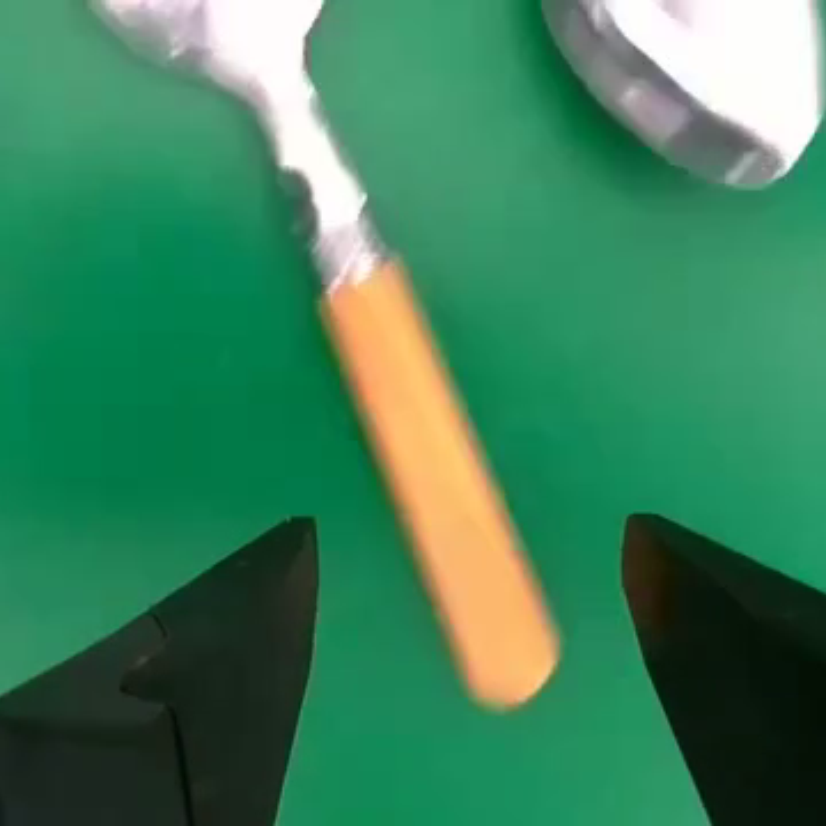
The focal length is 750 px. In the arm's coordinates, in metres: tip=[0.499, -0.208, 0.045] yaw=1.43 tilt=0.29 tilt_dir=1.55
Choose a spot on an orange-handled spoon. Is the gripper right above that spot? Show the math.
Orange-handled spoon: pixel (430, 492)
Where the gripper would land: (409, 474)
Error right in the picture ≈ 0.004 m
Error up in the picture ≈ -0.004 m
Picture right, in the arm's axes = (cos(yaw), sin(yaw)) = (cos(1.43), sin(1.43)) = (0.140, 0.990)
Picture up, in the arm's axes = (-sin(yaw), cos(yaw)) = (-0.990, 0.140)
Move = error right × picture right + error up × picture up = 0.004 × (0.140, 0.990) + (-0.004) × (-0.990, 0.140) = (0.005, 0.003) m
Goal = tip + move = (0.499, -0.208) + (0.005, 0.003) = (0.504, -0.205) m
Distance to move = √(0.005² + 0.003²) = 0.006 m
Lined up (within 0.02 m)? 0.006 < 0.02, so yes
